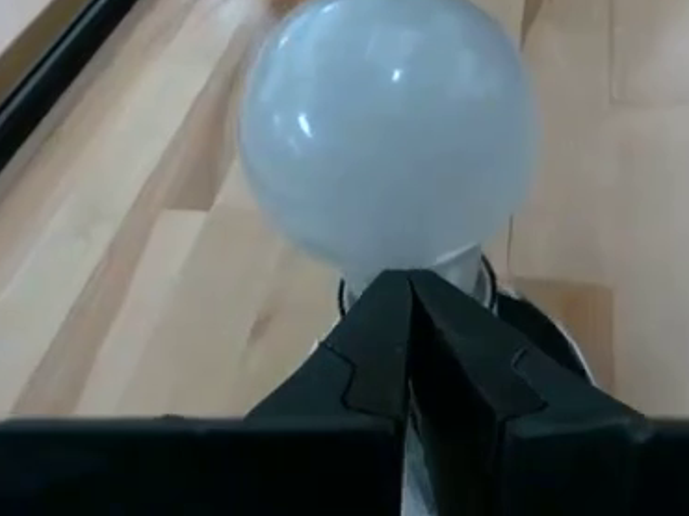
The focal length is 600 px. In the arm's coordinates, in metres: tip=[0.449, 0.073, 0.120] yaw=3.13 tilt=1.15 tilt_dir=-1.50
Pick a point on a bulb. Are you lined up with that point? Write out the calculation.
Bulb: at (385, 119)
Spot straight below the gripper: (457, 505)
Error right in the picture ≈ 0.001 m
Error up in the picture ≈ 0.026 m
Picture right, in the arm's axes = (cos(yaw), sin(yaw)) = (cos(3.13), sin(3.13)) = (-1.000, 0.012)
Picture up, in the arm's axes = (-sin(yaw), cos(yaw)) = (-0.012, -1.000)
Move = error right · picture right + error up · picture up = 0.001 · (-1.000, 0.012) + 0.026 · (-0.012, -1.000) = (-0.001, -0.026) m
Goal = tip + move = (0.449, 0.073) + (-0.001, -0.026) = (0.448, 0.047) m
Distance to move = √((-0.001)² + (-0.026)²) = 0.026 m
Lined up (within 0.02 m)? 0.026 ≥ 0.02, so no
